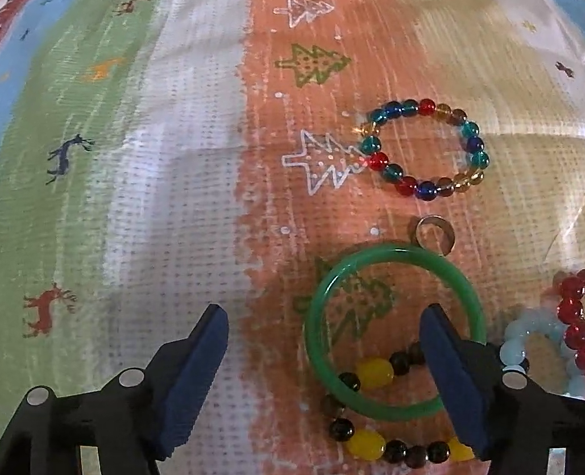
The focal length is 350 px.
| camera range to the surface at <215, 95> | 18cm |
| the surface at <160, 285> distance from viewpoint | 14cm |
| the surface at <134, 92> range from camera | 18cm |
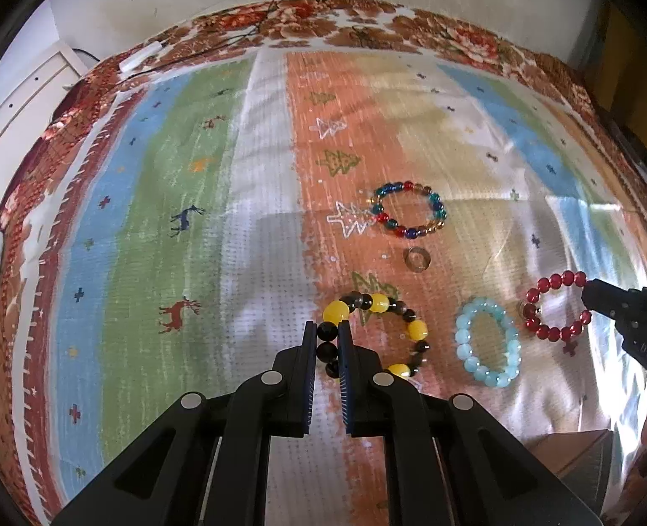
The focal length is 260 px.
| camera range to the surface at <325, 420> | 14cm |
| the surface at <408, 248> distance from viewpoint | 20cm |
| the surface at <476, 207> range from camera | 22cm |
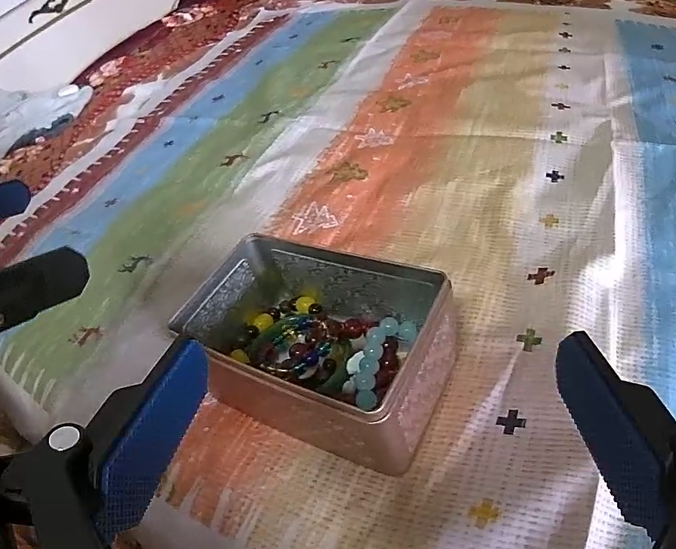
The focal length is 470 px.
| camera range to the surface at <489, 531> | 19cm |
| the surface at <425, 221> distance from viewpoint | 37cm |
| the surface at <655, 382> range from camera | 23cm |
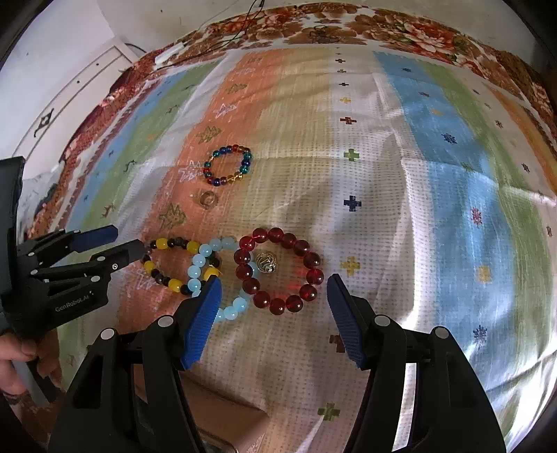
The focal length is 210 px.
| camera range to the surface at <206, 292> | 10cm |
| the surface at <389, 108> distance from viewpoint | 23cm |
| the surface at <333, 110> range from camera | 25cm |
